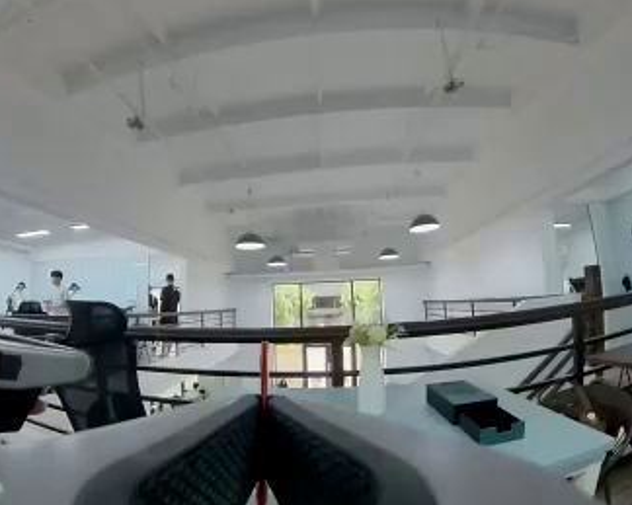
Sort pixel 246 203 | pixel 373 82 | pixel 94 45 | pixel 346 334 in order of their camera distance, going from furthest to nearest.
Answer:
1. pixel 246 203
2. pixel 373 82
3. pixel 94 45
4. pixel 346 334

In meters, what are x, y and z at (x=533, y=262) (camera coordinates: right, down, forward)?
(3.319, 0.144, 4.091)

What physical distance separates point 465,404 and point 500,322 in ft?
2.632

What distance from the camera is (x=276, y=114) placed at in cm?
381.9

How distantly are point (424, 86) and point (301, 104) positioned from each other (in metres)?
1.683

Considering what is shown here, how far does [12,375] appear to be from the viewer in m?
0.143

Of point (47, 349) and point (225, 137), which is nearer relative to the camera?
point (47, 349)

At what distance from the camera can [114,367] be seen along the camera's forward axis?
106.0 centimetres

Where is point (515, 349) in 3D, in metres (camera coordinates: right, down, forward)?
(2.094, 0.989, 2.763)

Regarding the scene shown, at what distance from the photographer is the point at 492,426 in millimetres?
749

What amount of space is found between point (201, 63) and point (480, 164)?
491.7 centimetres

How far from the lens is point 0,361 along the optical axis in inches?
5.39

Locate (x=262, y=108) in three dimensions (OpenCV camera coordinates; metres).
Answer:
(-0.703, -2.019, 3.808)

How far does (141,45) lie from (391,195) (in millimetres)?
5344

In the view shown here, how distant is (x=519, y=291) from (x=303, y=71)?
456.9cm

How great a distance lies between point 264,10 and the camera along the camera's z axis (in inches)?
88.60

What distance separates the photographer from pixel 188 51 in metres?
2.388

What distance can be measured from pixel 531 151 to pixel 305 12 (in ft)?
11.626

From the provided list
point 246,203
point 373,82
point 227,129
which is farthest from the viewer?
point 246,203

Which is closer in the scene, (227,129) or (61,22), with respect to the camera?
(61,22)

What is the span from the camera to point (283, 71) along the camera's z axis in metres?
3.176

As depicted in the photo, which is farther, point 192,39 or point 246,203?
point 246,203

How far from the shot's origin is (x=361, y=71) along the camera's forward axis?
3.309 metres
